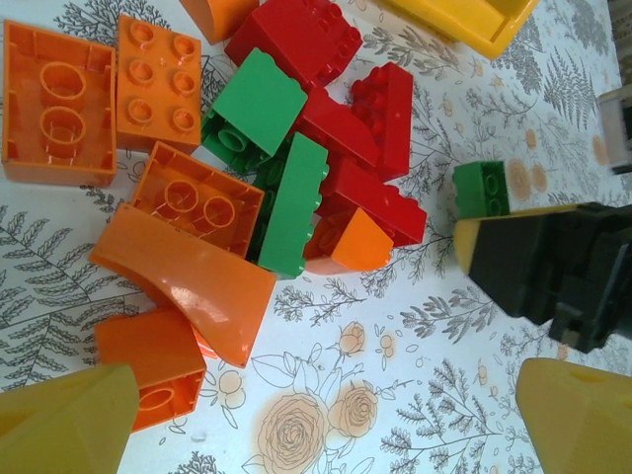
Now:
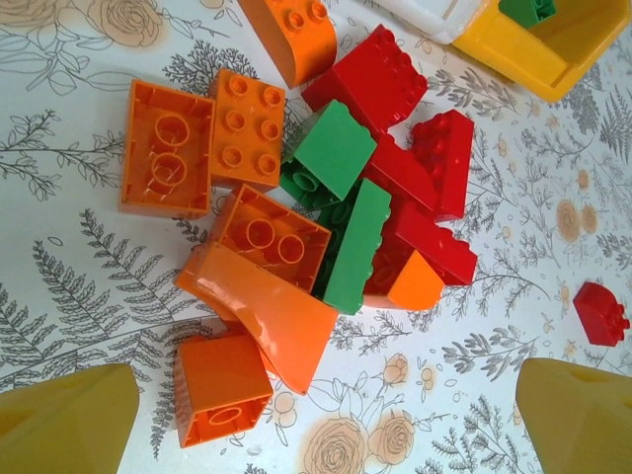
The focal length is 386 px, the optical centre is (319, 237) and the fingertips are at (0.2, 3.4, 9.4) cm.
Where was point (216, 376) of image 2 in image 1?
[139, 355]
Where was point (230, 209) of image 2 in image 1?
[145, 171]
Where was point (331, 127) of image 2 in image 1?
[254, 78]
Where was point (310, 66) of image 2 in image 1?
[232, 18]
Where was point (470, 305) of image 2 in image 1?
[426, 268]
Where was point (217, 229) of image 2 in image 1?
[132, 195]
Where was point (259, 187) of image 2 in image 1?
[177, 145]
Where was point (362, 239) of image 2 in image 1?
[298, 197]
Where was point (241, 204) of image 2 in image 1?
[157, 165]
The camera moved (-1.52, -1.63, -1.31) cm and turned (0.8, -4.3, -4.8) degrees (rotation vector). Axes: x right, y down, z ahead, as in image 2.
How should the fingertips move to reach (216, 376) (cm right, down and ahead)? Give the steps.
In image 1: (139, 355)
Lens distortion: small
Without the rotation = (139, 355) rotated by (-0.8, 4.3, 4.8) degrees = (163, 343)
Parallax in x = 163 - 216 = -53 px
Pixels from centre = 163 - 319 = -156 px
Depth = (focal length * move right - pixels from centre * move ahead) / parallax = (386 * (-1.52) - (-156) * (-1.31)) / (-53) = (-586.72 - 204.36) / (-53) = -791.08 / (-53) = 14.9 cm
Right of the camera = (x - centre x) * depth / focal length = (216 - 319) * 14.9 / 386 = -4.0 cm
Down from the camera = (y - centre y) * depth / focal length = (376 - 237) * 14.9 / 386 = 5.4 cm
From the fingertips = (right, down, depth) - fingertips = (-4.0, 5.4, 14.9) - (0.2, 3.4, 9.4) = (-4.2, 2.0, 5.5) cm
Would closing now pinch that exact spot? no
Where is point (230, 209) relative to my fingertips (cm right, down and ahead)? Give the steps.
In image 1: (145, 171)
Lens distortion: small
Without the rotation = (145, 171) rotated by (-0.8, 4.3, 4.8) degrees = (185, 166)
Parallax in x = 185 - 230 = -45 px
Pixels from centre = 185 - 319 = -134 px
Depth = (focal length * move right - pixels from centre * move ahead) / parallax = (386 * (-1.52) - (-134) * (-1.31)) / (-45) = (-586.72 - 175.54) / (-45) = -762.26 / (-45) = 16.9 cm
Right of the camera = (x - centre x) * depth / focal length = (230 - 319) * 16.9 / 386 = -3.9 cm
Down from the camera = (y - centre y) * depth / focal length = (209 - 237) * 16.9 / 386 = -1.2 cm
From the fingertips = (right, down, depth) - fingertips = (-3.9, -1.2, 16.9) - (0.2, 3.4, 9.4) = (-4.1, -4.6, 7.5) cm
Would closing now pinch that exact spot? no
